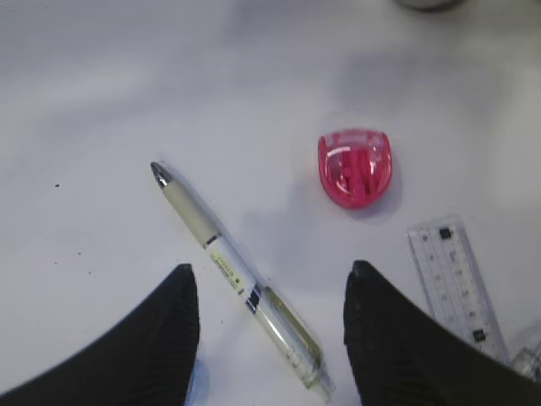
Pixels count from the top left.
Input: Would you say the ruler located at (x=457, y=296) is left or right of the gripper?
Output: Right.
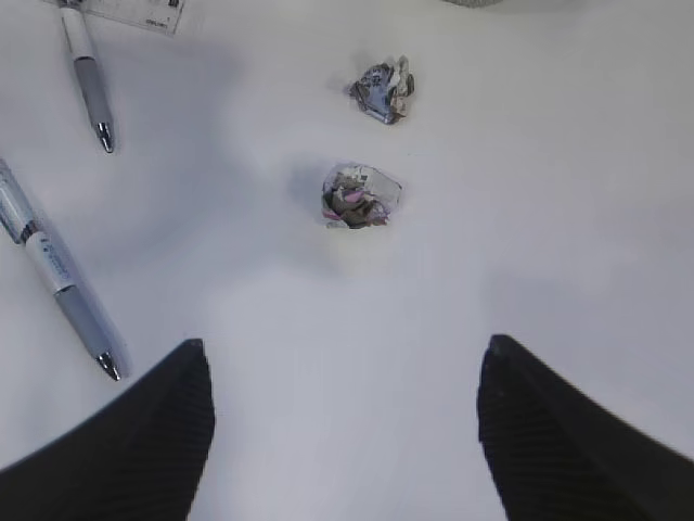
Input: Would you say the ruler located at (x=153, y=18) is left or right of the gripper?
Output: Left.
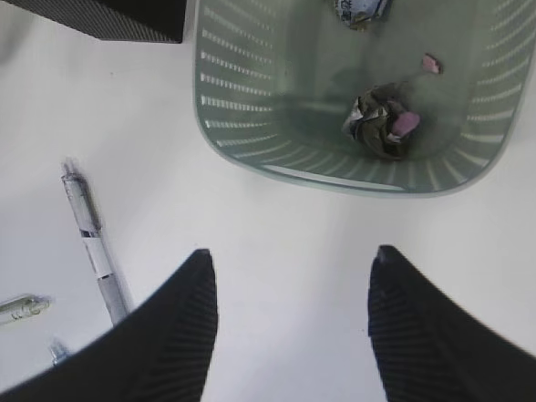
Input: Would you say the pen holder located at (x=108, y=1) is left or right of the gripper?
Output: Left.
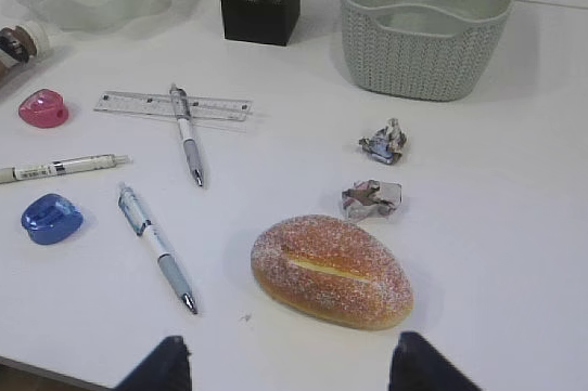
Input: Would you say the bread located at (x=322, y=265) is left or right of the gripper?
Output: Right.
